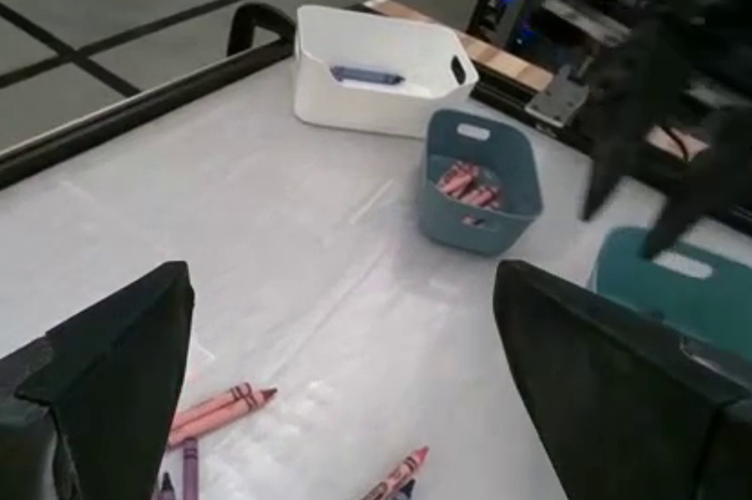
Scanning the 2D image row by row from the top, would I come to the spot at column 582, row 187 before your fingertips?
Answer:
Yes.
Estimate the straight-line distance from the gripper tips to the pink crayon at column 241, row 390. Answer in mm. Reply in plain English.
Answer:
310 mm.
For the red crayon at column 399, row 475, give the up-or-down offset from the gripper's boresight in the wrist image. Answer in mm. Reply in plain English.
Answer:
Should be 241 mm down.
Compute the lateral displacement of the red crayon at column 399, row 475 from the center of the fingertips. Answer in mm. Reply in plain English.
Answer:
58 mm right, approximately.
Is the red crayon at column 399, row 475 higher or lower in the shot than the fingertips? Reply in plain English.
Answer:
In the shot, the red crayon at column 399, row 475 appears lower than the fingertips.
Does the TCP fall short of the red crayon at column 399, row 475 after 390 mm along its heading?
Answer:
no
